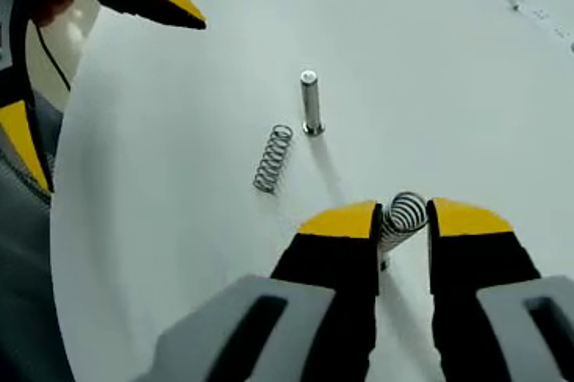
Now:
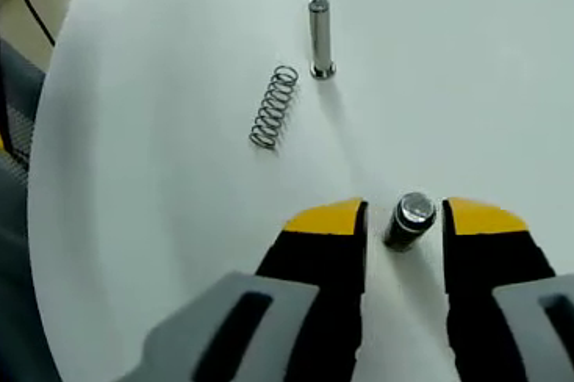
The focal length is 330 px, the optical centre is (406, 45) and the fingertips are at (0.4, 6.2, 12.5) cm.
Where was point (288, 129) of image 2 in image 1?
[285, 176]
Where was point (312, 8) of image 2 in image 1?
[303, 81]
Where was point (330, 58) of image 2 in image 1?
[320, 119]
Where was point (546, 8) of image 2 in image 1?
[516, 65]
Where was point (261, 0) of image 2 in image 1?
[261, 62]
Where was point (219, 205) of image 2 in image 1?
[229, 238]
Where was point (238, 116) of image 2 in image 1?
[242, 165]
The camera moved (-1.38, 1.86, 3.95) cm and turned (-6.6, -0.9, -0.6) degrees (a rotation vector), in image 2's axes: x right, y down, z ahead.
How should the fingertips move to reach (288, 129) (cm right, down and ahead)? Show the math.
Same point in image 1: (285, 176)
Lens distortion: too large to triangulate
Depth ≈ 18.0 cm
Right of the camera ≈ -6.9 cm
Down from the camera ≈ 4.9 cm
From the fingertips = (right, down, depth) - fingertips = (-6.9, 4.9, 18.0) - (0.4, 6.2, 12.5) = (-7.3, -1.3, 5.5) cm
If I closed now, would that point be between the fingertips? no
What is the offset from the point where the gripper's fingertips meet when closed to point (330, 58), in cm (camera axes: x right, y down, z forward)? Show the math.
Same point in image 1: (320, 119)
Lens distortion: too large to triangulate
Depth ≈ 20.6 cm
Right of the camera = (x - centre x) × depth / focal length = (330 - 406) × 20.6 / 330 = -4.7 cm
Down from the camera = (y - centre y) × depth / focal length = (58 - 45) × 20.6 / 330 = 0.8 cm
From the fingertips = (right, down, depth) - fingertips = (-4.7, 0.8, 20.6) - (0.4, 6.2, 12.5) = (-5.1, -5.4, 8.1) cm
If I closed now, would that point be between the fingertips? no
